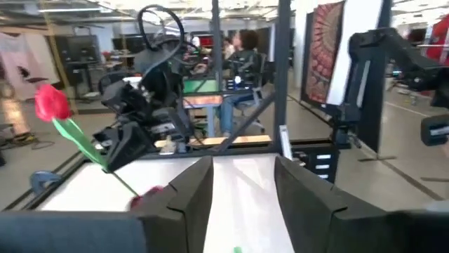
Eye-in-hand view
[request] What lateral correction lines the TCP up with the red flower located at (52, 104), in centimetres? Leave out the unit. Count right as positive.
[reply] -21.9
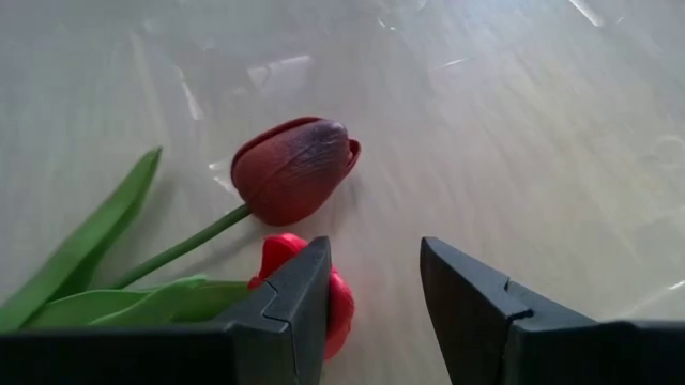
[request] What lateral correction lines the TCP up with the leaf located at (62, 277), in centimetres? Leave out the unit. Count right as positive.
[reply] -10.5
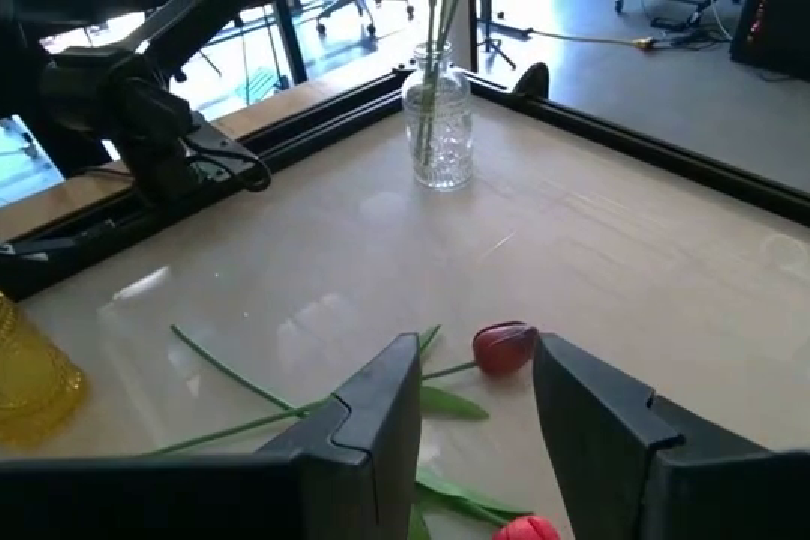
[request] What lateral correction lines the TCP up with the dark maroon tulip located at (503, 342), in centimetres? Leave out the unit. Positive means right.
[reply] +2.9
